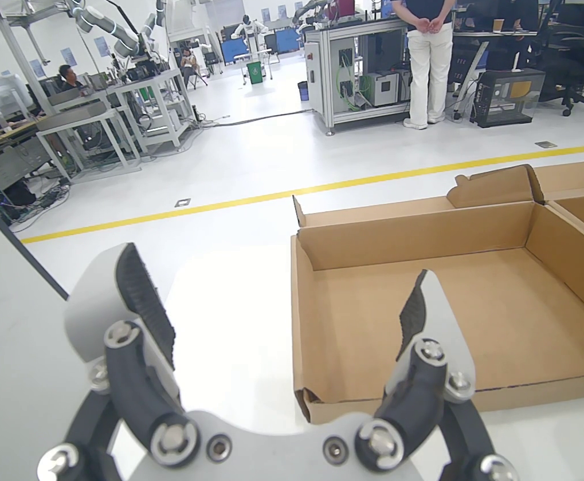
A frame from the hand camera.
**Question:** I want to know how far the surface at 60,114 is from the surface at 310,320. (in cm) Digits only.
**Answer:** 419.7

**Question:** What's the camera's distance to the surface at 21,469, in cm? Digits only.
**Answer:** 29.6

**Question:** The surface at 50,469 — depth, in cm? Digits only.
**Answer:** 5.5

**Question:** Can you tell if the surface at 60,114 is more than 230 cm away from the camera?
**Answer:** yes

